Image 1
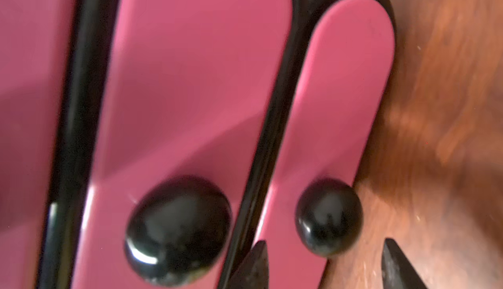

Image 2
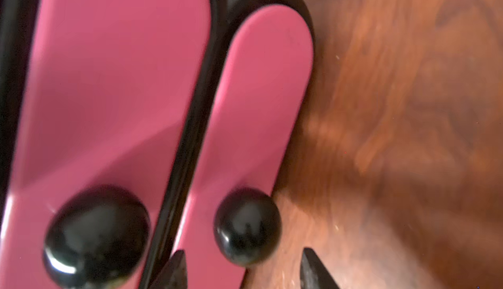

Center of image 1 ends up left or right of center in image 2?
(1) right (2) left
2
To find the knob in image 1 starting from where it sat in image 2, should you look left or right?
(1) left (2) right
2
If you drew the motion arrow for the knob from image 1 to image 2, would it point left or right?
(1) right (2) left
2
